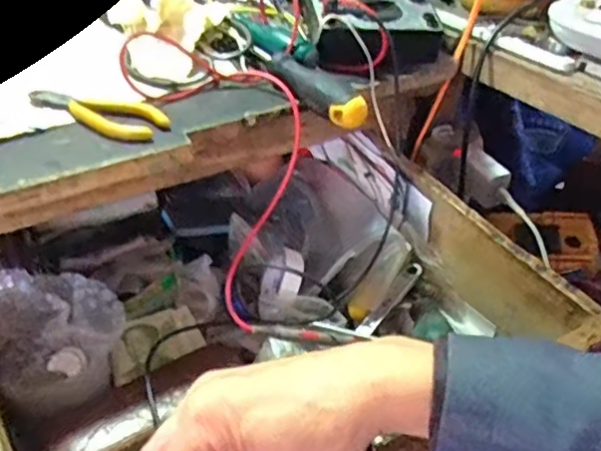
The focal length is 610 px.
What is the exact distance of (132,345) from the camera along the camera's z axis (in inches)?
19.02

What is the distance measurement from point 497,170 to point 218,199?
28.3cm

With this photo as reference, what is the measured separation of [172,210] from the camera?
56.6 cm

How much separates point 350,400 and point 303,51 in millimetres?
302

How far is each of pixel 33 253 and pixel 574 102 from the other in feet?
1.50

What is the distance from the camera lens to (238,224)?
52.8cm

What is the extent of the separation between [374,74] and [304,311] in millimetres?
200

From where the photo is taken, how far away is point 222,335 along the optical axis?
1.653ft

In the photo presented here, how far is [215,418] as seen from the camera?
0.940 ft

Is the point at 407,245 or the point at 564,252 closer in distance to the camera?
the point at 407,245

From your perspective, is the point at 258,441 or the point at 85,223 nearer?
the point at 258,441

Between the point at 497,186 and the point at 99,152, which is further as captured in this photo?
the point at 497,186

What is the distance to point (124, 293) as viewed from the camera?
484 millimetres

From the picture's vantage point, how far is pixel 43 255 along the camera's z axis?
493 millimetres

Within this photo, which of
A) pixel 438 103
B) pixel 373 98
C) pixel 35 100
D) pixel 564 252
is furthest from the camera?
pixel 564 252

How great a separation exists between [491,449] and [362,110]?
24.1 centimetres

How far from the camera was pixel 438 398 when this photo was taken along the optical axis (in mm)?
290

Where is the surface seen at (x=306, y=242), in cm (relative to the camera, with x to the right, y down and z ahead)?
(0.5, 1.5, 53.7)

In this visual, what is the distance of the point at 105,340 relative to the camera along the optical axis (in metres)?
0.43

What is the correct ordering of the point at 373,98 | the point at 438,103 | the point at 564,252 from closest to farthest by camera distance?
the point at 373,98
the point at 438,103
the point at 564,252

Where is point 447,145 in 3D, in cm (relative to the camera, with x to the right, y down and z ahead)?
(15.2, -8.3, 63.1)

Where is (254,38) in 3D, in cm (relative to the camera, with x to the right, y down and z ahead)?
(-3.8, -15.5, 50.3)

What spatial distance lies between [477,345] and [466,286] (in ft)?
0.73
